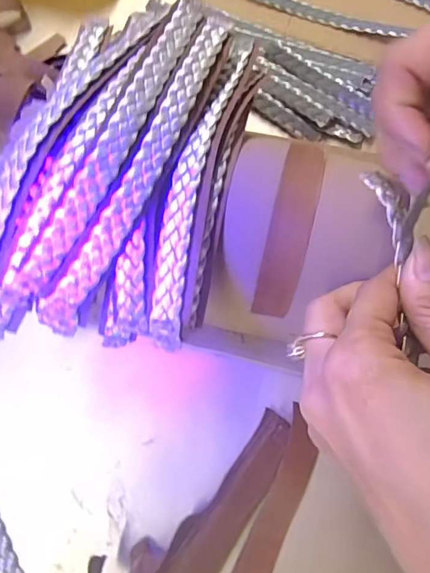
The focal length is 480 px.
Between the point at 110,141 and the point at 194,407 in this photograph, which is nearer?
the point at 110,141

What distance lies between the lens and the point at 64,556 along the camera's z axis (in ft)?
1.015

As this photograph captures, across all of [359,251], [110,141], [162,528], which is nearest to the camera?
[110,141]

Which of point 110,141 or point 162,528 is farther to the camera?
point 162,528

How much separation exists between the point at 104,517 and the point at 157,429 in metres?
0.056

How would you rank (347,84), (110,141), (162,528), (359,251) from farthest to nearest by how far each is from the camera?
(347,84) → (162,528) → (359,251) → (110,141)

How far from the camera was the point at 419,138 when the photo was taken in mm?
170

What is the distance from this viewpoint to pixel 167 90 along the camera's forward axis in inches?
8.60

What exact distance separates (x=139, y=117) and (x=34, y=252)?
74mm

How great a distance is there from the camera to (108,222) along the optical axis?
210 mm

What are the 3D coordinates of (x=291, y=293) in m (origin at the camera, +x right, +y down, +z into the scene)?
(0.040, 0.002, 0.247)

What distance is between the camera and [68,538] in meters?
0.311

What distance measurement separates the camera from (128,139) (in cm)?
20.9

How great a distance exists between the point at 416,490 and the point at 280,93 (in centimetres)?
28.2

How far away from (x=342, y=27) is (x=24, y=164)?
0.921ft

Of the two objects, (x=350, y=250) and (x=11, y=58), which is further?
(x=11, y=58)

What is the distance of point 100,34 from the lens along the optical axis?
0.252 m

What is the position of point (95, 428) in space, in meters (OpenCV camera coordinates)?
(-0.075, 0.087, 0.324)

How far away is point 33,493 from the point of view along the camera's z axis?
0.317 metres

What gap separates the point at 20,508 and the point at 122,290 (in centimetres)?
17.3

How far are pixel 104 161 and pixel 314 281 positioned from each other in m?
0.113

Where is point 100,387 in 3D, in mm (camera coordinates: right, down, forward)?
(-74, 63, 329)

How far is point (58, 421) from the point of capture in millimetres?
327
